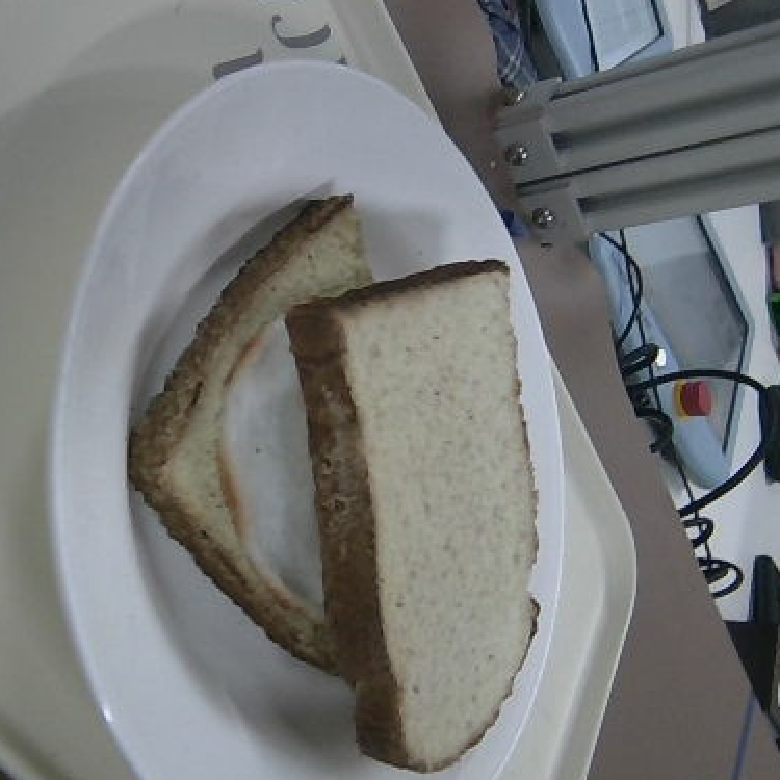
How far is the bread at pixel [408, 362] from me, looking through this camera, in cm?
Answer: Roughly 26.2 cm from the viewpoint.
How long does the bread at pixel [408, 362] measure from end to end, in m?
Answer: It comes to about 0.135 m.
